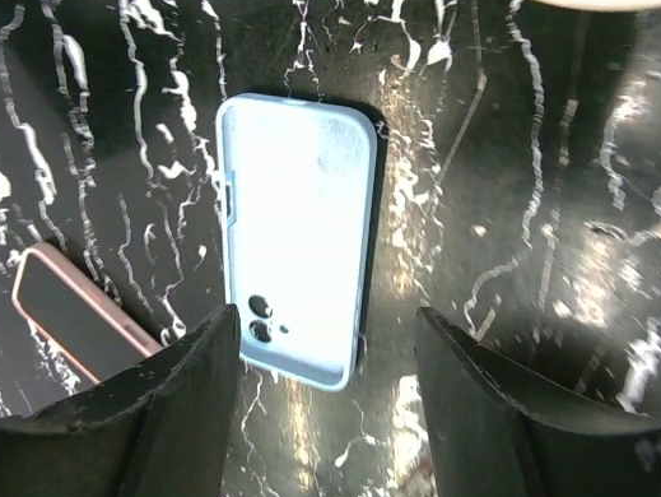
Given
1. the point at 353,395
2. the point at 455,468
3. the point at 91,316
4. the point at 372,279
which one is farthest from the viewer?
the point at 91,316

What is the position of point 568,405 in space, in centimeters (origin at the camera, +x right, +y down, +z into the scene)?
(3.7, 2.4, 7.6)

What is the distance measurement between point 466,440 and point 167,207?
0.232 metres

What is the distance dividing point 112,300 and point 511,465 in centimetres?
32.3

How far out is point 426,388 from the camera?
0.130 meters

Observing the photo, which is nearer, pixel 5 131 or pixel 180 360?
pixel 180 360

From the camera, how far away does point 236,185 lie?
0.253m

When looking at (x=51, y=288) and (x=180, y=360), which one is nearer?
(x=180, y=360)

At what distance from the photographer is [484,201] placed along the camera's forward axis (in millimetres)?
207

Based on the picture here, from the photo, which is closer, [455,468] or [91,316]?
[455,468]

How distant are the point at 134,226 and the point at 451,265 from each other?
0.190 metres

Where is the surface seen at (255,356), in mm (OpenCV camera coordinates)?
(-44, 63, 292)

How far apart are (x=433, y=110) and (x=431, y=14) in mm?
35

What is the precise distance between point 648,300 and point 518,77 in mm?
102

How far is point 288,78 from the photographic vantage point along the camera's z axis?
22.0cm

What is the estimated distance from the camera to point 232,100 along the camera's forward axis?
0.229 m

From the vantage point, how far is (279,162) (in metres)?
0.237

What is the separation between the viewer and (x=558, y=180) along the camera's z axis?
0.191 m

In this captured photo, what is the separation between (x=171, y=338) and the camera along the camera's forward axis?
1.088 ft

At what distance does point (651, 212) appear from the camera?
0.597 feet

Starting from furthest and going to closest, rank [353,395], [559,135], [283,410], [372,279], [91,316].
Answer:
[91,316], [283,410], [353,395], [372,279], [559,135]

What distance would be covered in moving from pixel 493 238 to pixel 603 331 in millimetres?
60

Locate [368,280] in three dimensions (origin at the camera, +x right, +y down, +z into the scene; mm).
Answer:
(19, 16, 247)
